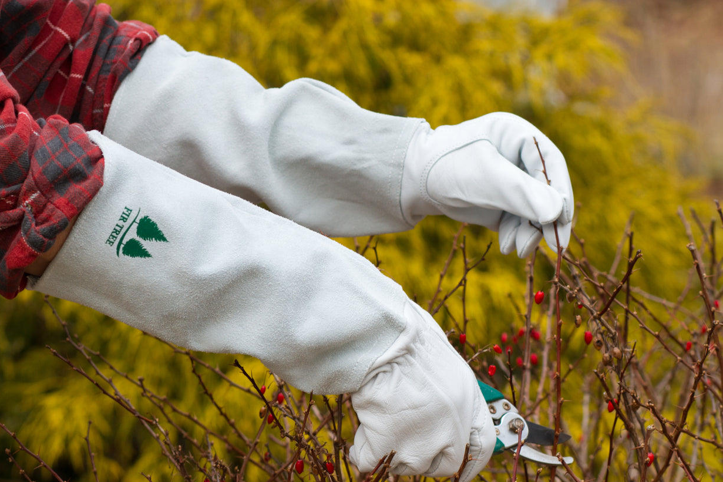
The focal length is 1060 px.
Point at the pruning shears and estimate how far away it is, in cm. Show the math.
Location: (513, 430)
Opposite edges: (478, 387), (560, 464)
Span in pixels = √((560 - 478)² + (464 - 387)²) = 112 px
Real span ≈ 8.6 cm
Distance = focal length · real span / span in pixels = 1060 · 8.6 / 112 = 81.4 cm
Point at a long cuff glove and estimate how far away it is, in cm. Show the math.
Location: (335, 151)
Opposite edges: (114, 100), (570, 205)
Span in pixels = √((570 - 114)² + (205 - 100)²) = 468 px
Real span ≈ 40.7 cm
Distance = focal length · real span / span in pixels = 1060 · 40.7 / 468 = 92.2 cm
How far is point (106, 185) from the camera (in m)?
0.739
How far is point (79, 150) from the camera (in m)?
0.729
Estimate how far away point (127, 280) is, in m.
0.745
